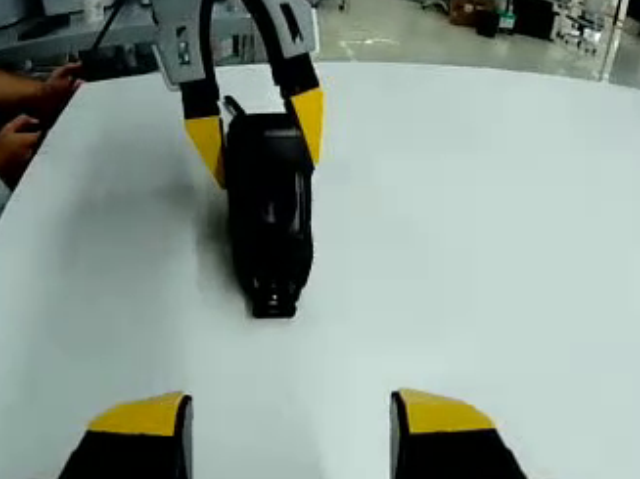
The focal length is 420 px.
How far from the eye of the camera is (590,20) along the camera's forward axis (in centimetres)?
397.8

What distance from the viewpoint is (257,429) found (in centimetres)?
17.7

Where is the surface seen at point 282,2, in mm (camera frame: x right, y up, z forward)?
(-20, 137, 212)

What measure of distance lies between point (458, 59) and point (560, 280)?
3198 mm

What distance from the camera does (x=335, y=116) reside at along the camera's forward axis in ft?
1.349

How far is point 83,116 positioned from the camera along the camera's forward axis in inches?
15.40

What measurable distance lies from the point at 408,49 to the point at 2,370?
3.385 metres

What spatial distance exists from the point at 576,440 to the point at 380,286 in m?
0.152

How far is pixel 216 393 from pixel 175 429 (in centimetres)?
10.7

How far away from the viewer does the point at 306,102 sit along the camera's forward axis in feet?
0.777

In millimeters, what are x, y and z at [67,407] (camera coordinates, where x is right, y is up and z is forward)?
(-123, -88, 167)

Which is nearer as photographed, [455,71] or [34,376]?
[34,376]

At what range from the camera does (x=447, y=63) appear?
2864 millimetres

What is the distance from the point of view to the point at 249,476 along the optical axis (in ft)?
0.523

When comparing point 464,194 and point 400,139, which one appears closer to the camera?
point 464,194

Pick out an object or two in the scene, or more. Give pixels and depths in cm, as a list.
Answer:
- tape measure (274, 214): 21.0 cm

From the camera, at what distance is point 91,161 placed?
0.326 meters

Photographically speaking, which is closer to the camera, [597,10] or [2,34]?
[2,34]
